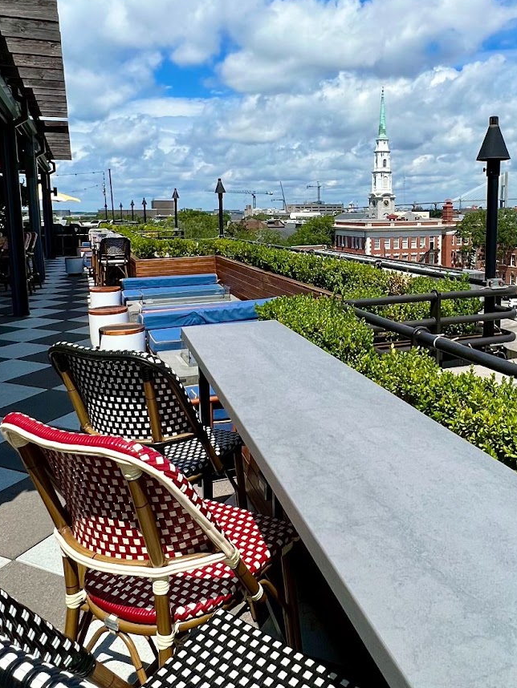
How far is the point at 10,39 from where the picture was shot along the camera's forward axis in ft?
15.7

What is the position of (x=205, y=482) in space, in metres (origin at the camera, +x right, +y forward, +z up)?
(-0.21, 2.53, -0.56)

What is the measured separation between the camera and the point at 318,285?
19.8ft

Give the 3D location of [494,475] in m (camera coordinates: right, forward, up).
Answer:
(0.57, 1.33, -0.30)

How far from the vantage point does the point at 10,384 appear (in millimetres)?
5288

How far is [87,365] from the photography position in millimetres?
2303

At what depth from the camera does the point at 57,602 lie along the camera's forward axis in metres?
2.49

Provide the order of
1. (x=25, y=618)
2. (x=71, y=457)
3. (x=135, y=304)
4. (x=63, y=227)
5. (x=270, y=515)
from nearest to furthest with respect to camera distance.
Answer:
(x=25, y=618) → (x=71, y=457) → (x=270, y=515) → (x=135, y=304) → (x=63, y=227)

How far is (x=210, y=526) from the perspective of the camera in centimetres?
147

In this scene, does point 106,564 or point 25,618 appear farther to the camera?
point 106,564

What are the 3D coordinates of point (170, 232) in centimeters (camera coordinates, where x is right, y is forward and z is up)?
(-217, 1404, 292)

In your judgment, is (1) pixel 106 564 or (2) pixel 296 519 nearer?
(2) pixel 296 519

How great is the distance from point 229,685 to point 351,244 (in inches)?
2332

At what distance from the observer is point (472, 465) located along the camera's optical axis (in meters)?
1.38

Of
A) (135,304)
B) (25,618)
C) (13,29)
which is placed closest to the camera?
(25,618)

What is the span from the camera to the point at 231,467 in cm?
272

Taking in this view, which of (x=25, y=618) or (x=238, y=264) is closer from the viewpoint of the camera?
(x=25, y=618)

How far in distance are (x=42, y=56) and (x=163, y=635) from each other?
527cm

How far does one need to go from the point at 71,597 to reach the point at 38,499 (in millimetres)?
1692

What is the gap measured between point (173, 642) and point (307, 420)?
2.20 ft

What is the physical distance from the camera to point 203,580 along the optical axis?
69.0 inches

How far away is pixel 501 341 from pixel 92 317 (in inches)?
139

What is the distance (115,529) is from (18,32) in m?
4.50
